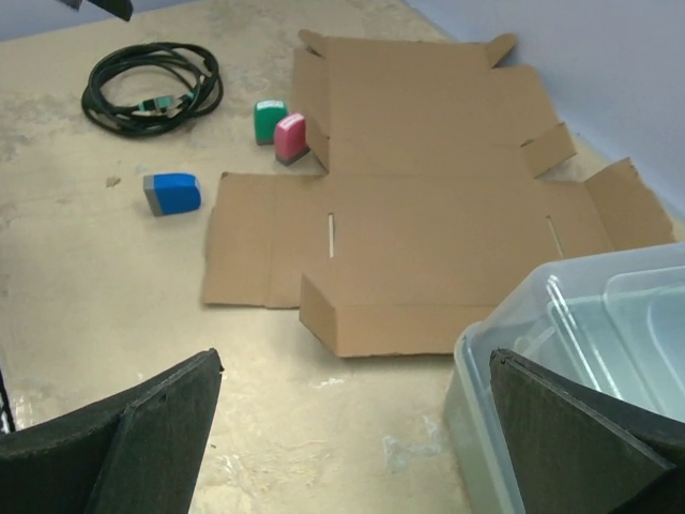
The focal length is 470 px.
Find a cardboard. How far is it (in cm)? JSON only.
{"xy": [392, 243], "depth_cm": 50.4}
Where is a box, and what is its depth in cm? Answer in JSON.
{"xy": [666, 323], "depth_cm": 21.9}
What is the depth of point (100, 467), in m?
0.079
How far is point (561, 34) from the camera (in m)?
0.635
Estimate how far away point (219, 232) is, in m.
0.490
